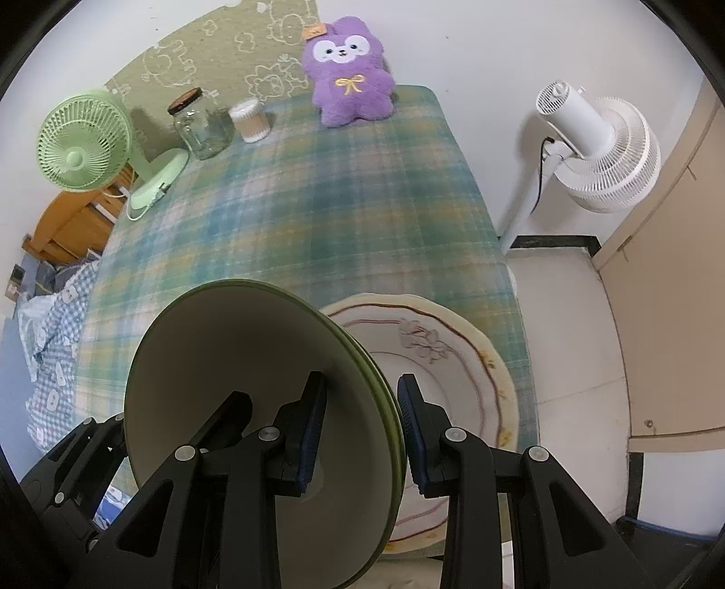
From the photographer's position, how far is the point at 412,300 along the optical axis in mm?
216

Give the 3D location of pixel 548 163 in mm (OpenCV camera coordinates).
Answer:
(398, -310, 428)

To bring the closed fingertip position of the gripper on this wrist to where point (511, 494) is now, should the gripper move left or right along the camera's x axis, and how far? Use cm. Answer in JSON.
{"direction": "right", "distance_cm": 4.4}

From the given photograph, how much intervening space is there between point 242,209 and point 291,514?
0.366 meters

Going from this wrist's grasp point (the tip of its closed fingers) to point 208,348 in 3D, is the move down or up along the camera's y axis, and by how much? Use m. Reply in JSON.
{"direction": "up", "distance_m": 0.018}

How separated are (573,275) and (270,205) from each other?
1.232 metres

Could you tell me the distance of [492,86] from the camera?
41.0cm

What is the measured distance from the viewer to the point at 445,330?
0.196 metres

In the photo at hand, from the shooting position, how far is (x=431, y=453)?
0.230 feet

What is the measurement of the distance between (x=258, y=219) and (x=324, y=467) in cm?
31.3

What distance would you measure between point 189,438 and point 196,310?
0.233 feet

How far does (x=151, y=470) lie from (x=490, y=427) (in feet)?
0.689

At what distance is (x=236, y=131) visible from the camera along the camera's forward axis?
0.450 m

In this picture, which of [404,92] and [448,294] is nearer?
[448,294]

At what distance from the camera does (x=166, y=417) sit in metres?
0.108

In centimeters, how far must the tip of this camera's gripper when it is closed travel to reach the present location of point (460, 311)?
15.8

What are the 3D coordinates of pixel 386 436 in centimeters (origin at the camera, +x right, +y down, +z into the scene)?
(0.8, 3.7, 7.7)

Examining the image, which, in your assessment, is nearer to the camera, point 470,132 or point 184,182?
point 184,182

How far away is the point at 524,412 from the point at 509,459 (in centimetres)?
18.2

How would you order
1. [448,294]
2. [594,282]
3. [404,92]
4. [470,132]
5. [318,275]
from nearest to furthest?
1. [448,294]
2. [318,275]
3. [404,92]
4. [470,132]
5. [594,282]

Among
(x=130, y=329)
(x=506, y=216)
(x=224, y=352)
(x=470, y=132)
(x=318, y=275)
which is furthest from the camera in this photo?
(x=506, y=216)

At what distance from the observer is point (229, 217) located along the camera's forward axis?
349mm

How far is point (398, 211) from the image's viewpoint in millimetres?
305

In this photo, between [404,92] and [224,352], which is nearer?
[224,352]

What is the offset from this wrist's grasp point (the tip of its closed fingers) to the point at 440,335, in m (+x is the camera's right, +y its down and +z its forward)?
(0.057, -0.018, 0.068)

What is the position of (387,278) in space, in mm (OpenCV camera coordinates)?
(27, -31, 275)

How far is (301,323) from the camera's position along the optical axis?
0.099m
